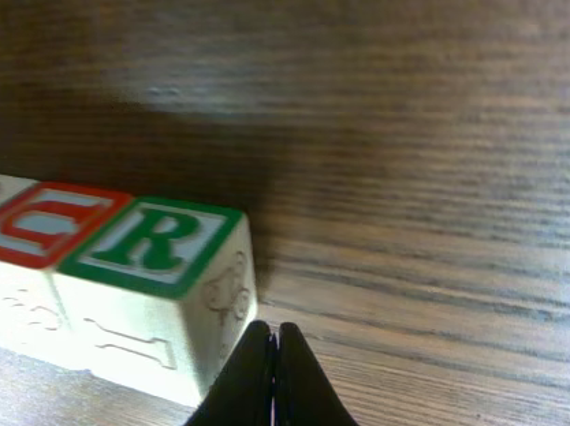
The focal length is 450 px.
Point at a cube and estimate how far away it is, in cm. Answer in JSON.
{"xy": [155, 283], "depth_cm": 8.1}
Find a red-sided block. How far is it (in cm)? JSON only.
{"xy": [36, 228], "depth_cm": 9.8}
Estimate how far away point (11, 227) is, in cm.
9.9
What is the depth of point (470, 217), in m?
0.082
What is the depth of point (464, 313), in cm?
9.3
